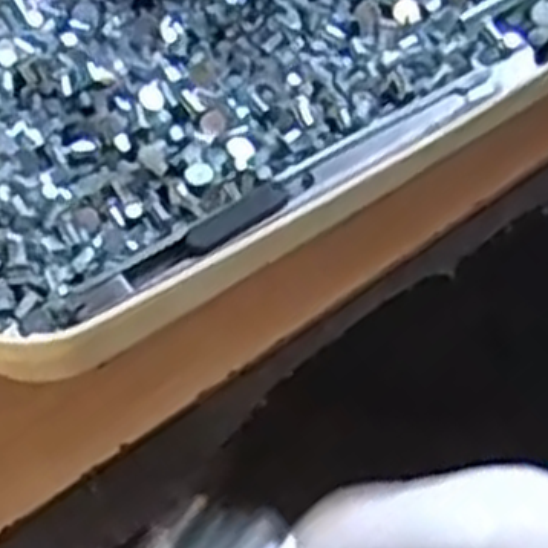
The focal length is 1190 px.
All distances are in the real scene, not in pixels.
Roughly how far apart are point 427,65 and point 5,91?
11.2cm

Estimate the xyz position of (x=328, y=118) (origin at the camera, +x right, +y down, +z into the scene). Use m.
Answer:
(0.014, -0.041, 0.311)

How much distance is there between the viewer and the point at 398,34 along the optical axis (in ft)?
1.058

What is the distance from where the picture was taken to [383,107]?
0.312 m

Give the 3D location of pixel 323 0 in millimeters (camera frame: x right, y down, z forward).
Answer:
(14, -76, 332)

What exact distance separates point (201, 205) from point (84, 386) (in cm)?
5.6

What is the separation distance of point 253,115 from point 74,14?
0.063 m

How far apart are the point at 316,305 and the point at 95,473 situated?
0.075 metres

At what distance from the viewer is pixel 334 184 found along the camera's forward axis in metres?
0.298

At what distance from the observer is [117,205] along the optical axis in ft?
0.985

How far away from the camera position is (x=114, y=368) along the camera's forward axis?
310 millimetres

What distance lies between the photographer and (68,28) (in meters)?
0.328

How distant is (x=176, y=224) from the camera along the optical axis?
0.298m

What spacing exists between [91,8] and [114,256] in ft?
0.271

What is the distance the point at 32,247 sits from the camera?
0.290 meters

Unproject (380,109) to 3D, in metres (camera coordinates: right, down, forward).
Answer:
(0.028, -0.043, 0.312)

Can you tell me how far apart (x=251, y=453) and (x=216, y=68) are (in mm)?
493

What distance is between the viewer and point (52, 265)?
290 mm
